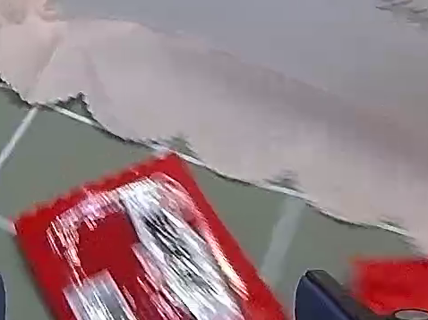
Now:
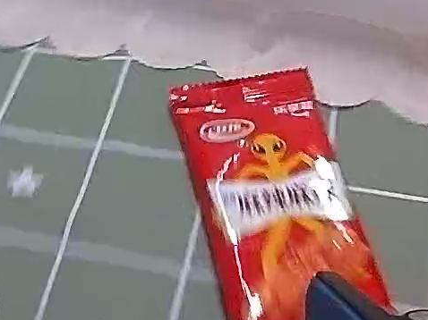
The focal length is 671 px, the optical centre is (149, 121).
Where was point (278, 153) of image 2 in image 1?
out of view
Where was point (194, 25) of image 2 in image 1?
[384, 163]
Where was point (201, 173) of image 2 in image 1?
out of view
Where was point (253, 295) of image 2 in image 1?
out of view
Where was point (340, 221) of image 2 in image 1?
out of view
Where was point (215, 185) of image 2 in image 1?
out of view
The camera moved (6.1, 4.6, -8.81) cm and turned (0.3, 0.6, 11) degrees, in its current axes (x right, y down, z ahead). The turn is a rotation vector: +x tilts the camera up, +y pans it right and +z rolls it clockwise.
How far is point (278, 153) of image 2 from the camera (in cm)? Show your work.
Match in image 1: out of view, so can't triangulate
Estimated depth ≈ 26.5 cm
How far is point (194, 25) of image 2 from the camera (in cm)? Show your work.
Match in image 1: (384, 163)
Lens distortion: too large to triangulate
Estimated depth ≈ 31.6 cm
